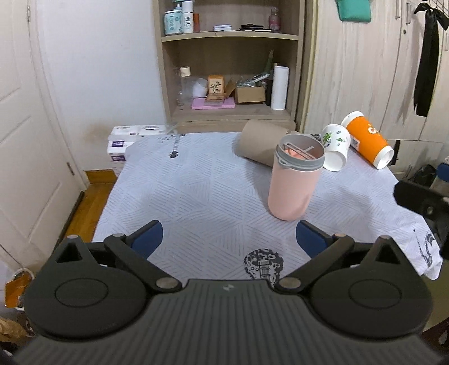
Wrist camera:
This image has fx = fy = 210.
Q1. Moving the pink cup at x=295, y=175 the least distance sideways to touch a side border, which border, left or right, would it touch?
a: left
b: right
A1. b: right

Q2. Starting at the orange cup at x=368, y=142 in the picture, which horizontal direction leads away from the pink cup at x=295, y=175, right or left?
a: left
b: right
A2. b: right

Q3. Of the statements the orange cup at x=368, y=142 is nearer or the pink cup at x=295, y=175 is nearer, regarding closeness to the lens, which one holds?
a: the pink cup is nearer
b: the orange cup is nearer
A3. a: the pink cup is nearer

